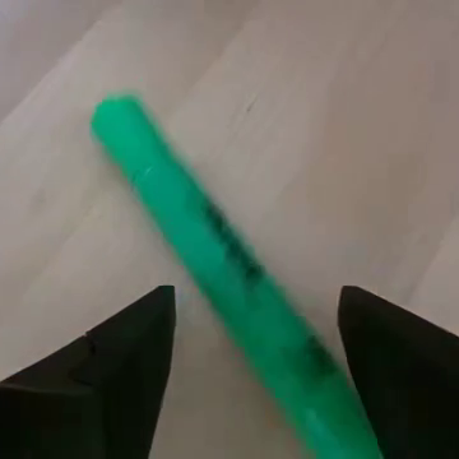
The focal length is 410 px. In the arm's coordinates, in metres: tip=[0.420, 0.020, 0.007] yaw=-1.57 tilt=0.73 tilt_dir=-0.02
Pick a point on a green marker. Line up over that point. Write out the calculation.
Green marker: at (177, 203)
Going straight down, the gripper lands at: (245, 305)
Error right in the image ≈ -0.019 m
Error up in the image ≈ 0.027 m
Image right, in the arm's axes = (cos(yaw), sin(yaw)) = (cos(-1.57), sin(-1.57)) = (0.001, -1.000)
Image up, in the arm's axes = (-sin(yaw), cos(yaw)) = (1.000, 0.001)
Move = error right * image right + error up * image up = -0.019 * (0.001, -1.000) + 0.027 * (1.000, 0.001) = (0.027, 0.019) m
Goal = tip + move = (0.420, 0.020) + (0.027, 0.019) = (0.447, 0.039) m
Distance to move = sqrt(0.027^2 + 0.019^2) = 0.033 m
Already lined up (within 0.02 m)? 0.033 >= 0.02, so no
